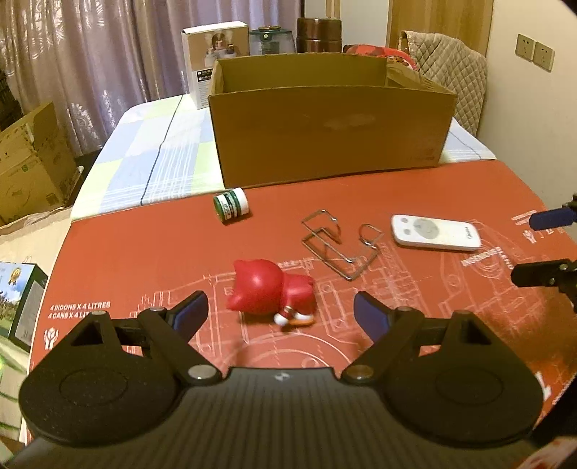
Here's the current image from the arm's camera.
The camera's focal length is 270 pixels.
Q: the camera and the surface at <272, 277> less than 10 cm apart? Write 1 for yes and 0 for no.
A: 0
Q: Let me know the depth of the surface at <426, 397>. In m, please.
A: 0.046 m
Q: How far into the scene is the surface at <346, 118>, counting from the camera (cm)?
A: 29.1 cm
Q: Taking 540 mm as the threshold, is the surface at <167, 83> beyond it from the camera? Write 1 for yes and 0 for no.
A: 1
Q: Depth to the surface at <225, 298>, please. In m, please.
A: 0.234 m
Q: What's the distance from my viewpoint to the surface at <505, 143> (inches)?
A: 28.4 in
